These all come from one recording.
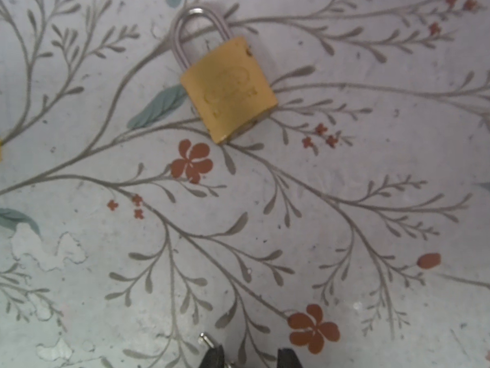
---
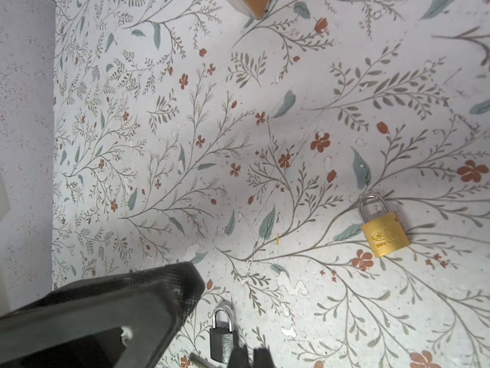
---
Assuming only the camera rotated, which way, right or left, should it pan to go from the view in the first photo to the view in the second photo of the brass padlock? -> Left
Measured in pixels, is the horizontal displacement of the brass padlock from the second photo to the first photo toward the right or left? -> Left
